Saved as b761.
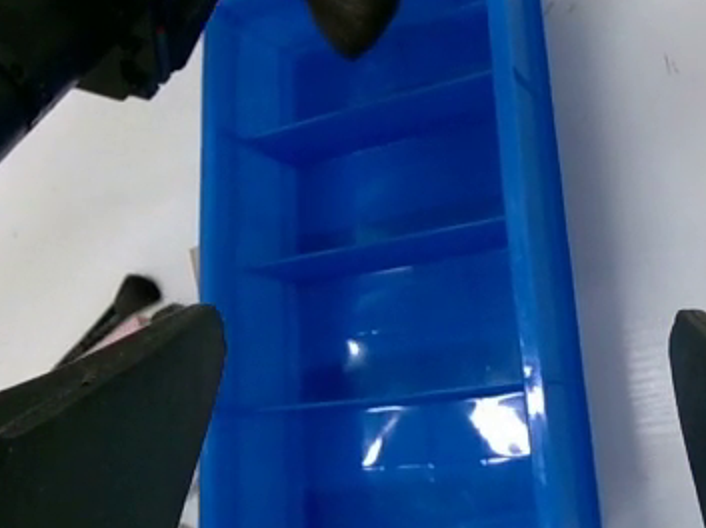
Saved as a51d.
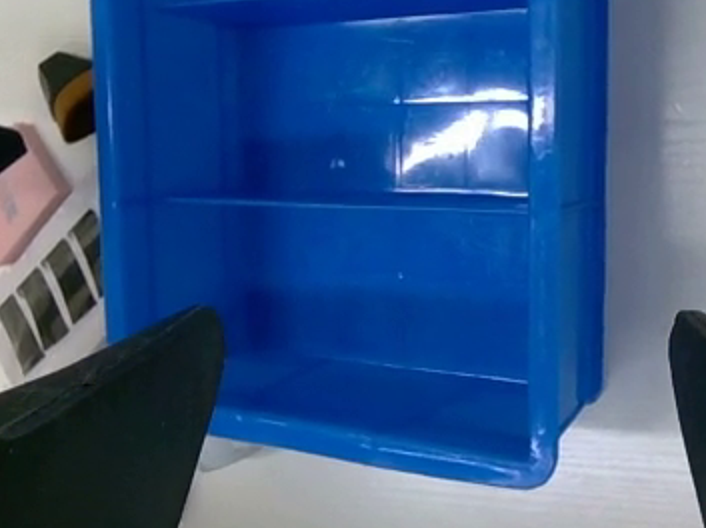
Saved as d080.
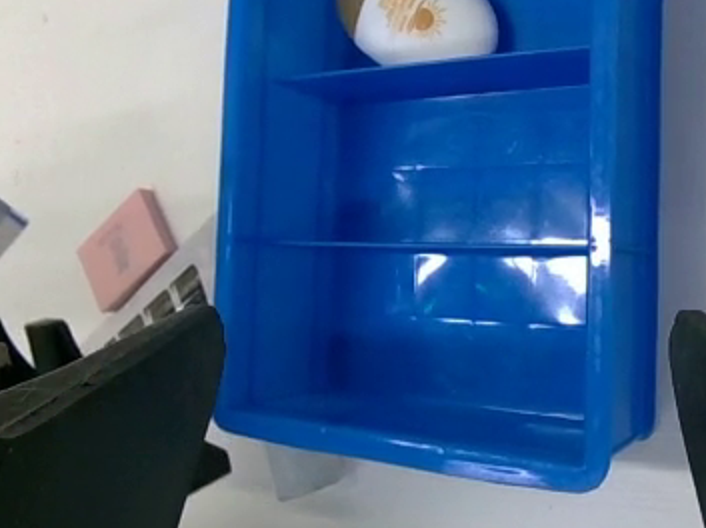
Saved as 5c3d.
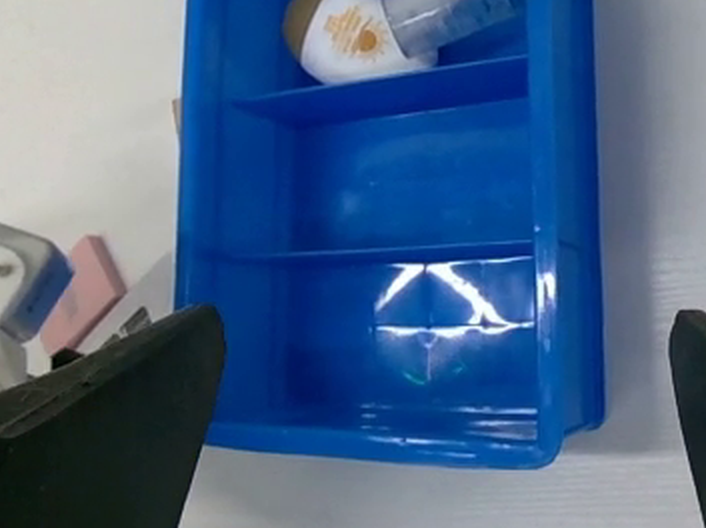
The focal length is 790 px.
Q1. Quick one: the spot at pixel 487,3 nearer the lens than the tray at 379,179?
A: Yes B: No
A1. A

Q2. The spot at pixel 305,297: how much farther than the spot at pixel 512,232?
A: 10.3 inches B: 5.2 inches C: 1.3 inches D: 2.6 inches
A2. D

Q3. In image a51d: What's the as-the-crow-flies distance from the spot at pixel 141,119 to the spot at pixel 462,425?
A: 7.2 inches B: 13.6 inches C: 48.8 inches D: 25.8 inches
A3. A

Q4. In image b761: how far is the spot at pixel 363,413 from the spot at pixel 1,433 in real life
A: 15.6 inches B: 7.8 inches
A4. A

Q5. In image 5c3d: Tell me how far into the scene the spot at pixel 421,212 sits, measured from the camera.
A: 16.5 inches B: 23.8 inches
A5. A

